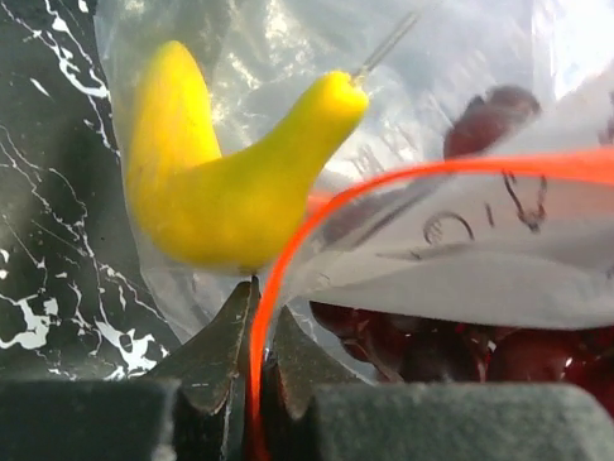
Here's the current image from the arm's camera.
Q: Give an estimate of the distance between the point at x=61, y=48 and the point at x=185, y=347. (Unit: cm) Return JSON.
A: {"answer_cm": 21.5}
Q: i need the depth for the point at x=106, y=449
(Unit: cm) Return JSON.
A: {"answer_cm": 3.0}
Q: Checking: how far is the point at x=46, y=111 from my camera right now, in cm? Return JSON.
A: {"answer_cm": 23.1}
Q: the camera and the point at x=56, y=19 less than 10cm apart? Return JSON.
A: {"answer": false}
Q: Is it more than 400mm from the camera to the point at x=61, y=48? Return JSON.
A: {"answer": false}
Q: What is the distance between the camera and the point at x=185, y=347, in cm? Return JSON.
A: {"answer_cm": 9.5}
